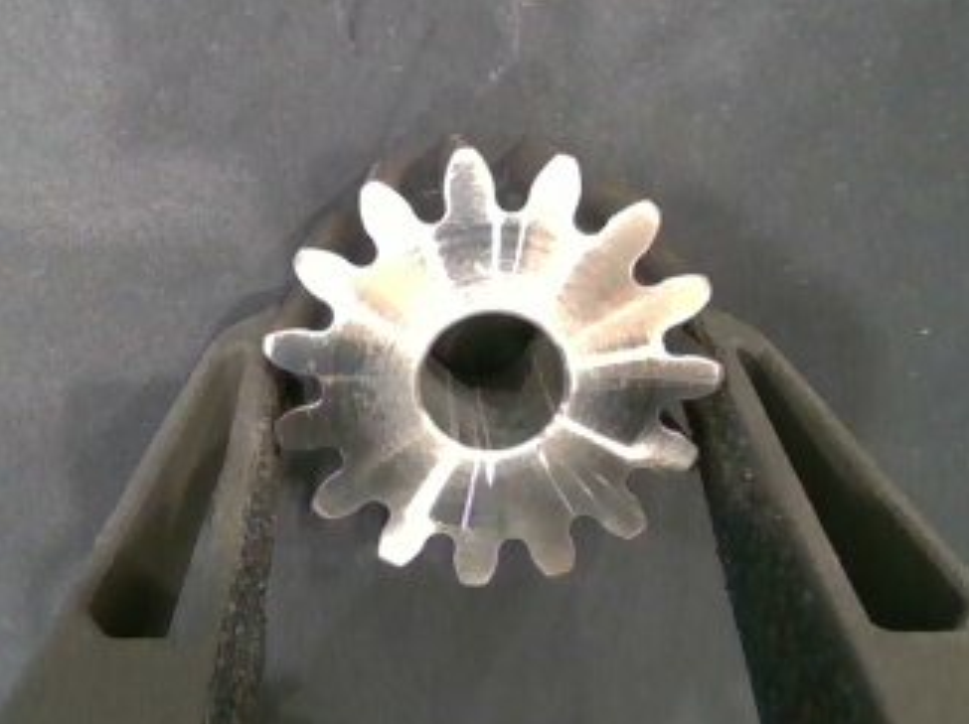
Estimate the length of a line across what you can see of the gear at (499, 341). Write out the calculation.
Physical size ~ 4.3 cm
Edges: (434, 536), (561, 157)
Size in pixels = sqrt((561 - 434)**2 + (536 - 157)**2) = 400 px
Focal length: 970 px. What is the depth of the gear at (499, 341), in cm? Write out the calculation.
Distance = focal length * physical size / size in pixels = 970 * 4.3 / 400 = 10.4 cm
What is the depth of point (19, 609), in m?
0.15
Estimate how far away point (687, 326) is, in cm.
11.5
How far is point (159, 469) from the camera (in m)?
0.09
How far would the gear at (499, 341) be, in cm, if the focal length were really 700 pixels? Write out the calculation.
Distance = focal length * physical size / size in pixels = 700 * 4.3 / 400 = 7.5 cm
